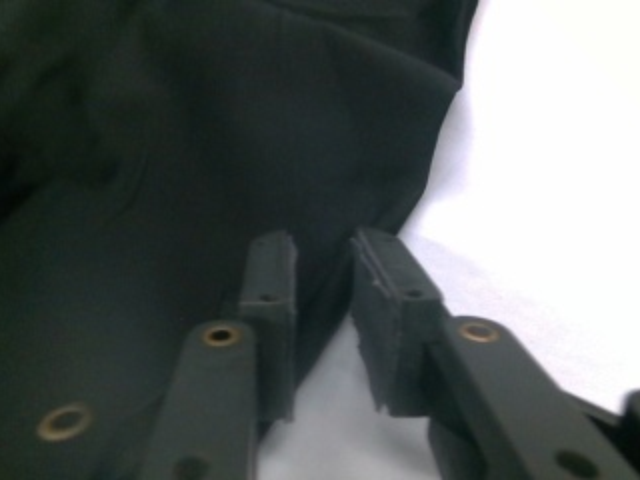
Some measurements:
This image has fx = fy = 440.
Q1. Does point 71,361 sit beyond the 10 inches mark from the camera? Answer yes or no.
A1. No

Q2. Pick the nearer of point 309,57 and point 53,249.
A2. Point 53,249

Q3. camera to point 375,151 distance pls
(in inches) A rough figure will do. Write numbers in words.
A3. Six inches

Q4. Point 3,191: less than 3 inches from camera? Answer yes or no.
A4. No

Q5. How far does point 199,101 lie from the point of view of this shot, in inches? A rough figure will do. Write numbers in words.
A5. Six inches

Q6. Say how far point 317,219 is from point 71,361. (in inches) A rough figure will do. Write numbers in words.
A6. Three inches

